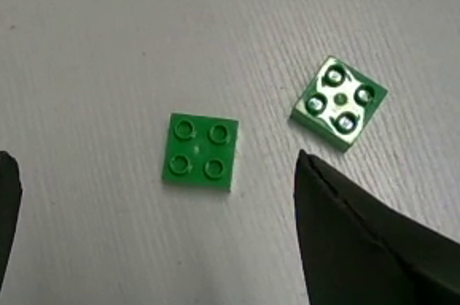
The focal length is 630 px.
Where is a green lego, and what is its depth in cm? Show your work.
Location: (201, 142)
Endpoints: (167, 147), (233, 155)
Size in the image = sqrt((233 - 167)**2 + (155 - 147)**2) = 66 px
Real size ~ 3.1 cm
Distance = focal length * real size / size in the image = 630 * 3.1 / 66 = 29.6 cm
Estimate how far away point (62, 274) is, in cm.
29.7
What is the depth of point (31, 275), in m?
0.299
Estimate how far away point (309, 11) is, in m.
0.316
